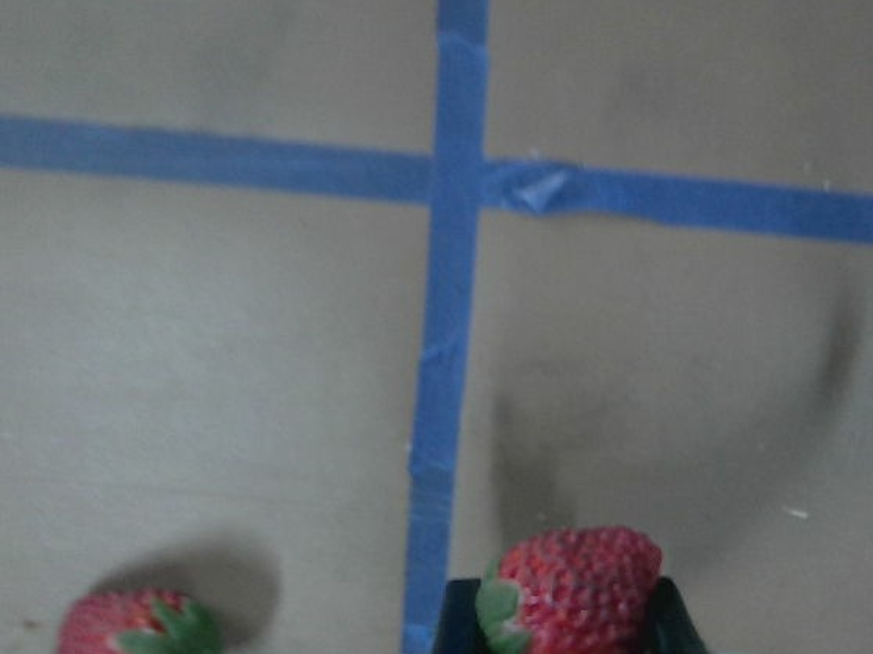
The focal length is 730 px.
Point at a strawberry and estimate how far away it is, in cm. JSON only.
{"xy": [560, 606], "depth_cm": 12.4}
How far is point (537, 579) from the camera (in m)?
0.126
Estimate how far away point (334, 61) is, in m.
0.145
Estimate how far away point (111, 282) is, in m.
0.154
